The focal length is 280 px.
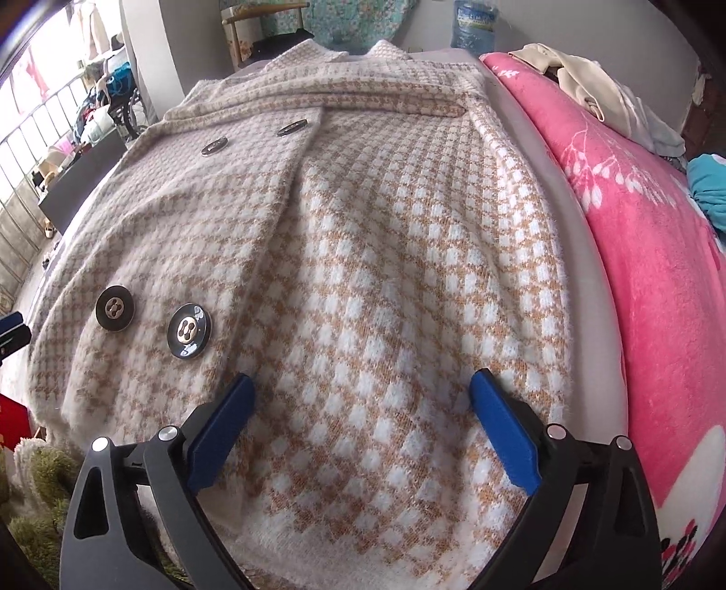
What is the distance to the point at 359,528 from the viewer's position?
70 mm

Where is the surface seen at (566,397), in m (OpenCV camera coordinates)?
(0.075, 0.035, 0.076)

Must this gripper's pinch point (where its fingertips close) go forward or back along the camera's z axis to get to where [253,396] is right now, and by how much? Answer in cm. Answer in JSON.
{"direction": "back", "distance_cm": 3.4}

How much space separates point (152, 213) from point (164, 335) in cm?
10.6

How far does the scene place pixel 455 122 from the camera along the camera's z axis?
0.197m

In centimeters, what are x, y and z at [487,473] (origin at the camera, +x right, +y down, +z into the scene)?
(4.3, 5.8, 7.3)

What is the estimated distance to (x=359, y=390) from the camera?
0.089m

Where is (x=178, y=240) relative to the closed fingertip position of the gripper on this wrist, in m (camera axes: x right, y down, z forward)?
(-0.105, -0.071, 0.006)

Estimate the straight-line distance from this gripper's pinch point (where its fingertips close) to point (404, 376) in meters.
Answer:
0.045

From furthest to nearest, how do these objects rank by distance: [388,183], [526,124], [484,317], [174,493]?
[526,124] > [388,183] > [484,317] > [174,493]

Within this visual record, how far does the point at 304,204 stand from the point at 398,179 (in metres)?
0.058

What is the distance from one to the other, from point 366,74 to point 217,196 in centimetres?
19.8

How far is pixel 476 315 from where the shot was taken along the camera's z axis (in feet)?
0.340

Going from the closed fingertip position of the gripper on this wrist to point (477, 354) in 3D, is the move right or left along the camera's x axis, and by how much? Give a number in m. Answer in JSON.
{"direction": "right", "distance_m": 0.044}

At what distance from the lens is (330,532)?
7.0cm

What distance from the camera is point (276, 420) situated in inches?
3.59

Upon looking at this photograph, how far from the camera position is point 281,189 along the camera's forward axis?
14.0 cm

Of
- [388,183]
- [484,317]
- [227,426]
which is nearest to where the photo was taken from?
[227,426]

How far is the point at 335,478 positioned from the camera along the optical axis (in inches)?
3.09

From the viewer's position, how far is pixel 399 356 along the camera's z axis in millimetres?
91

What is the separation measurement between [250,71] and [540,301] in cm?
68.4

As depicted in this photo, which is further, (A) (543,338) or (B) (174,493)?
(A) (543,338)

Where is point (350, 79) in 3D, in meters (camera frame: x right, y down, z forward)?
(-0.006, -0.202, 0.198)

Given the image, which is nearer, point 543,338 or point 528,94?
point 543,338

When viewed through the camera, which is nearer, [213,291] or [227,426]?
[227,426]

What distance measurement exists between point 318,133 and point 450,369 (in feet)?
0.620

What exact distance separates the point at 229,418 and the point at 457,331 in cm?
8.9
